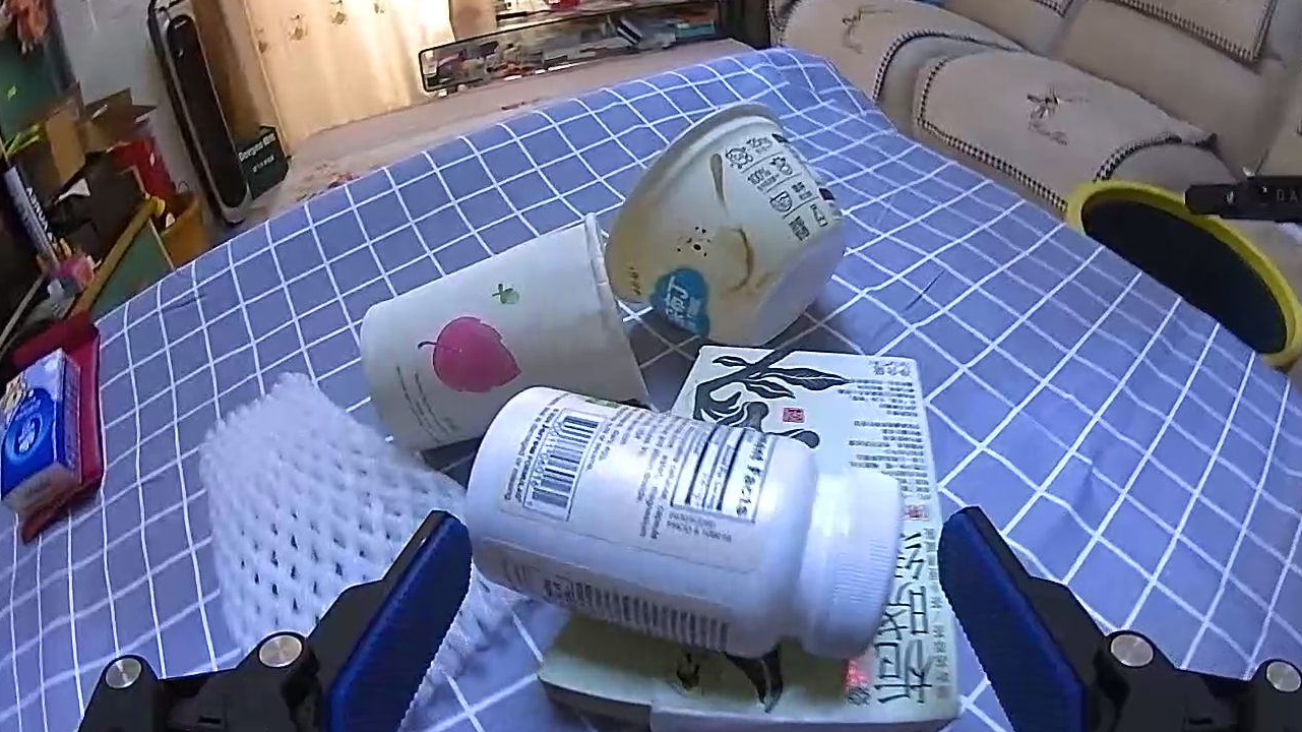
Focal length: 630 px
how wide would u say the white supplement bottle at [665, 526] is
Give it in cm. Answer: I'd put it at 4.2cm.
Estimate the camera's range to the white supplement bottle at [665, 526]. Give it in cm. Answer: Depth: 10.7cm.
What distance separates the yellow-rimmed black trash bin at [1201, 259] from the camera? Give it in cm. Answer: 43.7cm from the camera.
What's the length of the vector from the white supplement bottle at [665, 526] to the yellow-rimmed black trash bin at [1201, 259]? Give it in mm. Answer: Estimated: 590mm.
